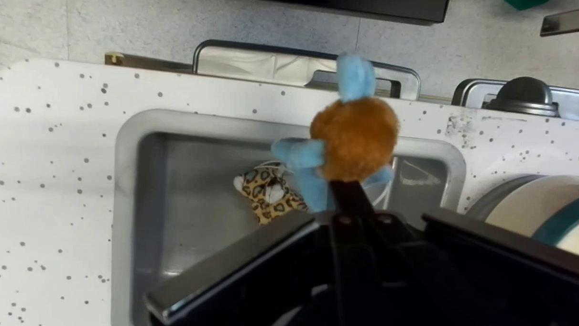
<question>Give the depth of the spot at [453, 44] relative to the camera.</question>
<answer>around 83.8 cm</answer>
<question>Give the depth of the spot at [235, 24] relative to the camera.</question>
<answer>around 75.3 cm</answer>
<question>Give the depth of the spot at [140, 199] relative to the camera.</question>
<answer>around 24.4 cm</answer>
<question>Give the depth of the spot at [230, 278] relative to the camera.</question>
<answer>around 9.4 cm</answer>
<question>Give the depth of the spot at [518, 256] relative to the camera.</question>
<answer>around 10.4 cm</answer>
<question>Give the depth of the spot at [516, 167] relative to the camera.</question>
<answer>around 27.2 cm</answer>
